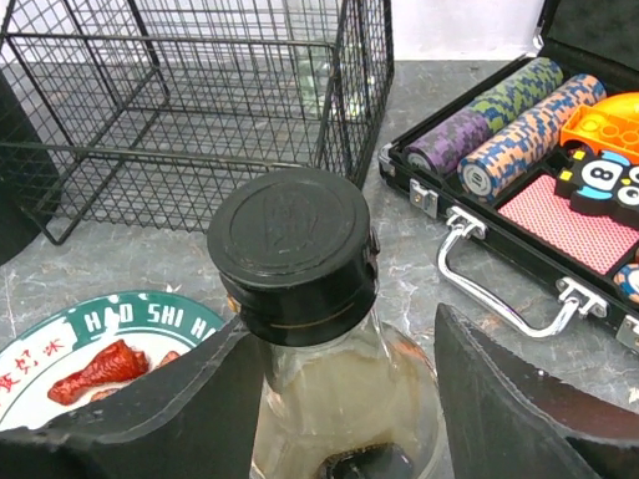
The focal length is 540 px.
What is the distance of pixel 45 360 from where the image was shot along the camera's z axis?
0.383 m

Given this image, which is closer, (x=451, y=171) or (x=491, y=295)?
(x=491, y=295)

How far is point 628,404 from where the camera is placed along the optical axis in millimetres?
308

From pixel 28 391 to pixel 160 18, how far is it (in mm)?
446

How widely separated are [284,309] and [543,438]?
5.0 centimetres

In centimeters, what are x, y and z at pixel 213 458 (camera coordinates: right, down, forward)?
(-1.8, 3.7, 9.2)

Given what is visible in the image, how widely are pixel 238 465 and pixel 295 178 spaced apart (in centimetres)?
6.0

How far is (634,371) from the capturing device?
0.321 metres

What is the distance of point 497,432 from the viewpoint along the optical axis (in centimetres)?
8.0

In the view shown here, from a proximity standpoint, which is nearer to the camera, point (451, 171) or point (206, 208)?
point (451, 171)

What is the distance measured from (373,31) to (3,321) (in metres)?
0.366

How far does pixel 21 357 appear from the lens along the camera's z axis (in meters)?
0.380

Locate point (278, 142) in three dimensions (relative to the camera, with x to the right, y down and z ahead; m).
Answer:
(-0.039, -0.093, 0.526)

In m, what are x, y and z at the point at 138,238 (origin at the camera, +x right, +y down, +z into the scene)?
(-0.153, -0.001, 0.469)

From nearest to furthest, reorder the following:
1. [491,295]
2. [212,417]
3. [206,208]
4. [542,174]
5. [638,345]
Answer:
[212,417], [638,345], [491,295], [542,174], [206,208]

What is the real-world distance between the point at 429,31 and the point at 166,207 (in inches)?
13.23

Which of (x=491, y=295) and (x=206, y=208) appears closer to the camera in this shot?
(x=491, y=295)

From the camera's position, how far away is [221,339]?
0.116 m

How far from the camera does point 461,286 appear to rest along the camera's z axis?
37.0 centimetres

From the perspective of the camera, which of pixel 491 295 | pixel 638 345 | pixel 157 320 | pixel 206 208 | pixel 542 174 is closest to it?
pixel 638 345

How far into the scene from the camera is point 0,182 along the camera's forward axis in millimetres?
442

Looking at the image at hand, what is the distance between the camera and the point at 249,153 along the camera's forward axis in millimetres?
520

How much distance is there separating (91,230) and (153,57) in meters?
0.216
